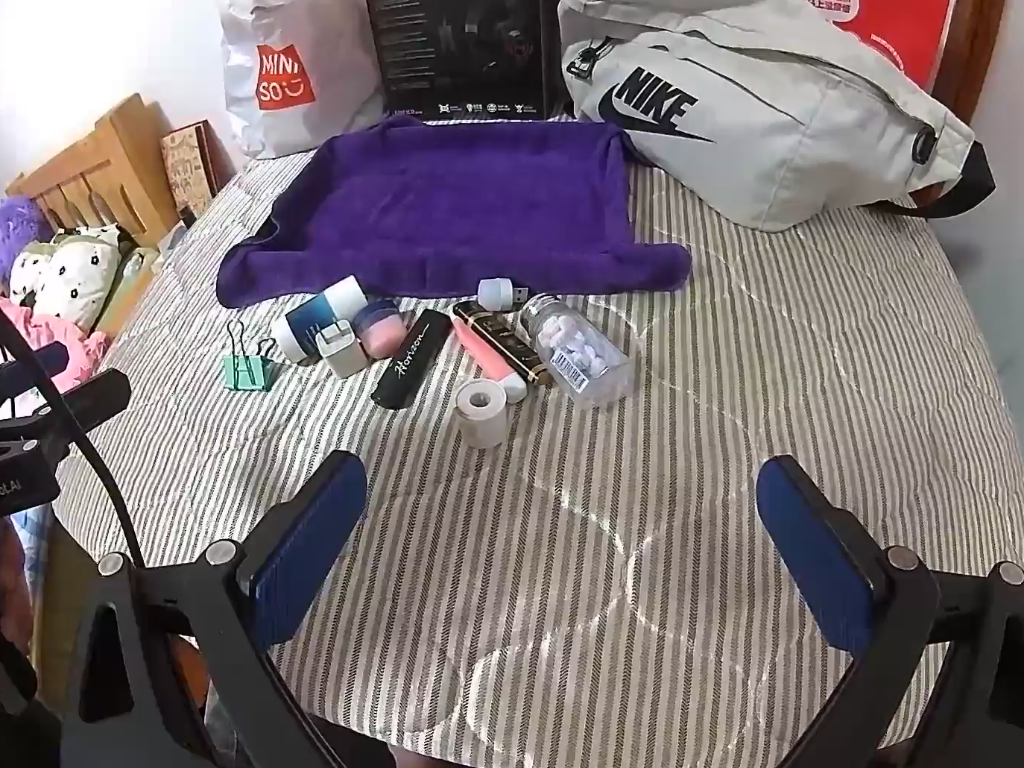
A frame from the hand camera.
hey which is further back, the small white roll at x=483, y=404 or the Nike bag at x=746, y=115 The Nike bag is deeper.
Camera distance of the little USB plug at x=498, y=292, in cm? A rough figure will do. The little USB plug at x=498, y=292 sits about 32 cm away.
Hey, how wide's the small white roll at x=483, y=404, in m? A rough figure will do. That'd be about 0.03 m.
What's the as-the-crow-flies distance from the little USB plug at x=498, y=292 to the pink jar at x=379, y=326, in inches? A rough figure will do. I get 3 in.
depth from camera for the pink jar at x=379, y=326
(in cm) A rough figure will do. Somewhere near 30 cm.
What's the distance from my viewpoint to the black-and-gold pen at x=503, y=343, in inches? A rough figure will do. 12 in or so.
